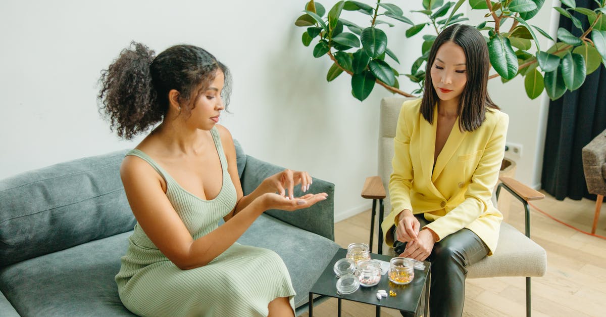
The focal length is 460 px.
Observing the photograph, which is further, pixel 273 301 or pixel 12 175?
pixel 12 175

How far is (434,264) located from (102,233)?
127cm

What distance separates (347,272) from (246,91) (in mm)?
1303

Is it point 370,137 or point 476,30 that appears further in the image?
point 370,137

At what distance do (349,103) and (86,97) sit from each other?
5.22ft

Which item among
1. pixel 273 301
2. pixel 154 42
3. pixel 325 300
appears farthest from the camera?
pixel 154 42

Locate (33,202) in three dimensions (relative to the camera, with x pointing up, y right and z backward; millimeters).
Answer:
(-154, -944, -1605)

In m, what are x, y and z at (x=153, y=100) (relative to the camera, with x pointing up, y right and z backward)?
(0.17, -0.44, -1.36)

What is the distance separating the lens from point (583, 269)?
246 cm

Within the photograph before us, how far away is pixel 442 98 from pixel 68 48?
1466 mm

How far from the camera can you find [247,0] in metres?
2.29

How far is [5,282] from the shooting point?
1.53m

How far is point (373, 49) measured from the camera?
2.30 meters

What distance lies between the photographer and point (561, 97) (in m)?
3.38

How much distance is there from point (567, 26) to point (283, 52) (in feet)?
7.06

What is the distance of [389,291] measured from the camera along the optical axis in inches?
51.2

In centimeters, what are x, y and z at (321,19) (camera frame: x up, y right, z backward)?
(70, 10, -231)

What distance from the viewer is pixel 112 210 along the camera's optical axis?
1.80 metres

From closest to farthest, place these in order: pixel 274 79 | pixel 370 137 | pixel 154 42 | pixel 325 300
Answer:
1. pixel 325 300
2. pixel 154 42
3. pixel 274 79
4. pixel 370 137

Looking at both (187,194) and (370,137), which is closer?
(187,194)

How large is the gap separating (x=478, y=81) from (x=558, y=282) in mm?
1299

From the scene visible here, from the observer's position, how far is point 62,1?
1.77m

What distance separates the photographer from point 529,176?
11.7ft
